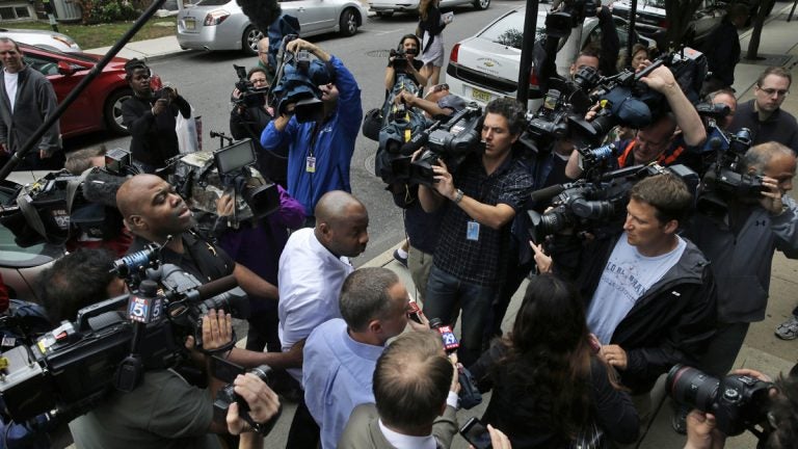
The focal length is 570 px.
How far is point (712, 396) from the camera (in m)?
1.91
